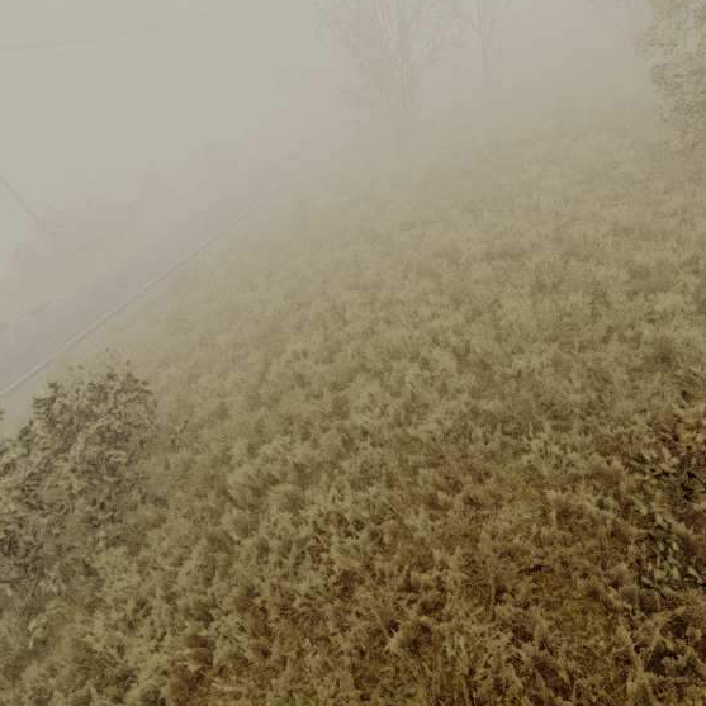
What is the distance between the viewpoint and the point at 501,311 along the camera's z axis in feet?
21.5

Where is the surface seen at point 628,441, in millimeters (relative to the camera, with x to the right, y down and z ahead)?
(3135, 998, 4711)

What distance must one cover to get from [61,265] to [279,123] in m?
31.6

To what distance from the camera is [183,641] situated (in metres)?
4.58

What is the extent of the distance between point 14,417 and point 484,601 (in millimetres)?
12915

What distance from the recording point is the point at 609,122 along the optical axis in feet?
35.9

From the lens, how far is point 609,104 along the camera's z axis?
40.1 feet

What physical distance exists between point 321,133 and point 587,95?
69.3 ft

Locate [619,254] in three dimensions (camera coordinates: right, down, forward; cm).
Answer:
(431, -162, 653)

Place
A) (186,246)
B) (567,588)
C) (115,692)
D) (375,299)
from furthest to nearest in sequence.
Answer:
(186,246), (375,299), (115,692), (567,588)

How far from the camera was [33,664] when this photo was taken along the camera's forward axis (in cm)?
498

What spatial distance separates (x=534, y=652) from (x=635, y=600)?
961mm

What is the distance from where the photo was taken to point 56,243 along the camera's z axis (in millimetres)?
24447

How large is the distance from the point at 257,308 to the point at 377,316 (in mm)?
3661

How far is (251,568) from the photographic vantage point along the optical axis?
498 cm

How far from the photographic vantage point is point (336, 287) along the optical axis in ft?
31.6

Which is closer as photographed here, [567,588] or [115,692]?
[567,588]

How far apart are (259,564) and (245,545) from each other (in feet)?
0.98

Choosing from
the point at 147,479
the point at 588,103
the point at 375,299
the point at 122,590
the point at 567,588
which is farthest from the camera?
the point at 588,103

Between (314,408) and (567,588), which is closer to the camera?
(567,588)

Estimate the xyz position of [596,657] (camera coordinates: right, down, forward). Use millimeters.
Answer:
(2008, 2500, 3506)

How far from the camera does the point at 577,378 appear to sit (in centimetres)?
548
